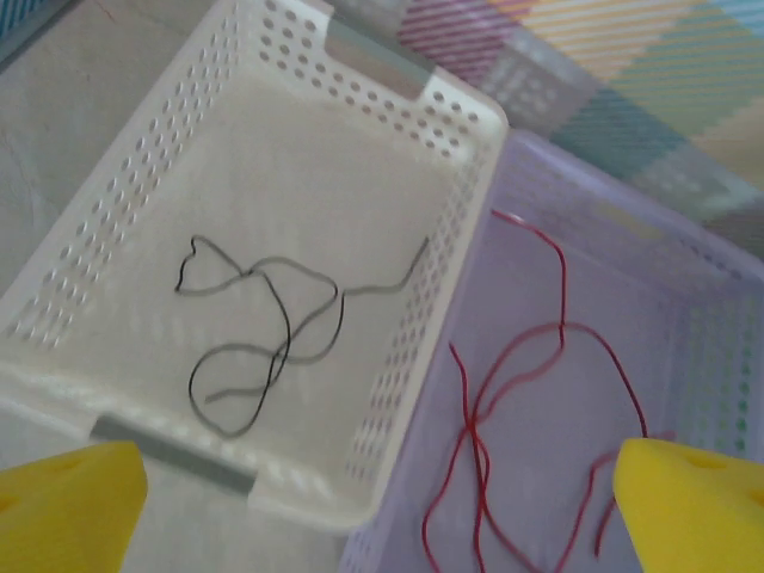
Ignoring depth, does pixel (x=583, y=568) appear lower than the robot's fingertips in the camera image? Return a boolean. True
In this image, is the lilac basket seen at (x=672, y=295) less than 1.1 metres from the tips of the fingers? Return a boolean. True
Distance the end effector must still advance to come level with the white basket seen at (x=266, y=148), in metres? 0.305 metres
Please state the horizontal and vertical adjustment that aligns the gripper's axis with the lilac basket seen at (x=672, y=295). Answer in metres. Right 0.276 metres and down 0.123 metres
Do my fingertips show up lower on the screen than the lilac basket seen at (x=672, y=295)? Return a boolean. True
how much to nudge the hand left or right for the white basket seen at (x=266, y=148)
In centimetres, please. Left 8.4 centimetres
